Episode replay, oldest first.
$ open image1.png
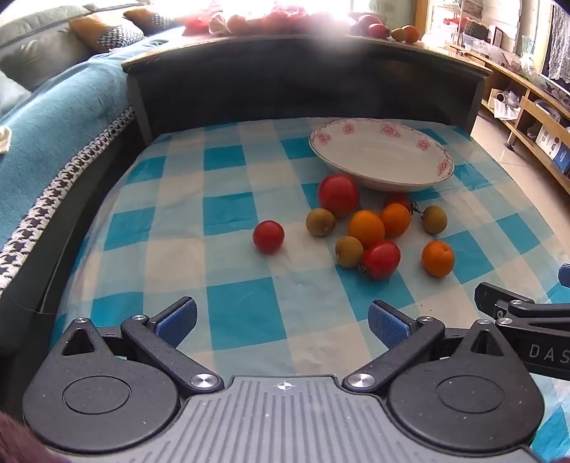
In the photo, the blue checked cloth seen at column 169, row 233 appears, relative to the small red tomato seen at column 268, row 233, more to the left.
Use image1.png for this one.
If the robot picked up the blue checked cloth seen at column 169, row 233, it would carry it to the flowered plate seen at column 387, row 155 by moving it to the right in the frame.
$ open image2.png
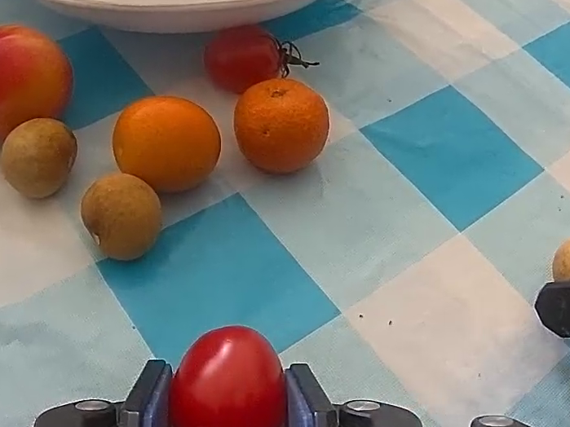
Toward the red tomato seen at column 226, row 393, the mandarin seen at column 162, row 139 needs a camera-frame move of 0.8 inches right, 2.6 inches down and 2.0 inches back.
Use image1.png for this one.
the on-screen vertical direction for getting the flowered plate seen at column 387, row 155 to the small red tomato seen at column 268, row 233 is down
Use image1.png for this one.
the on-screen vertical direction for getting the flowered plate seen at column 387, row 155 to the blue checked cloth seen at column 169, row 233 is down
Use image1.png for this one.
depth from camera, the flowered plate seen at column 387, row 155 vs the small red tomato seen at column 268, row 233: farther
